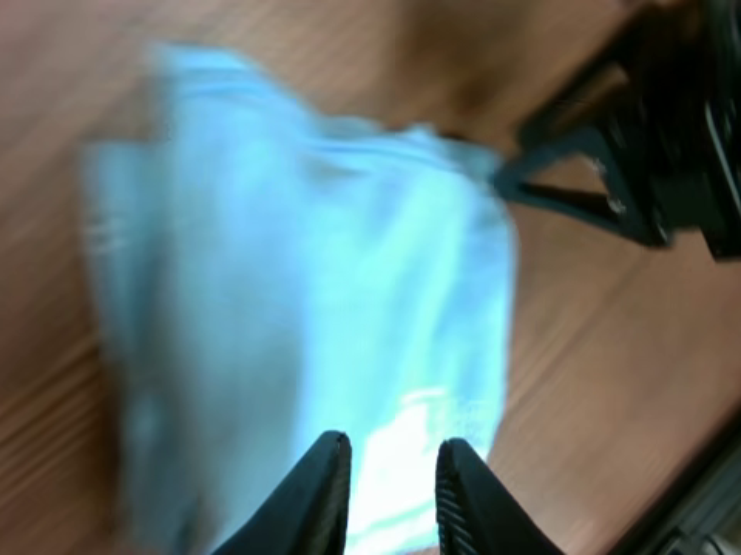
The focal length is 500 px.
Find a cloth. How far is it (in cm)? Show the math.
Position in the image: (300, 245)
Opposite edges: (96, 297), (510, 301)
Size in the image = √((510 − 96)² + (301 − 297)²) = 414 px
Actual size ≈ 21.9 cm
Distance from the camera = focal length × actual size / size in the image = 500 × 21.9 / 414 = 26.4 cm
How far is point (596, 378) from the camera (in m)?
0.350
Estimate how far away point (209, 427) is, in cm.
23.5
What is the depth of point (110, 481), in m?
0.241
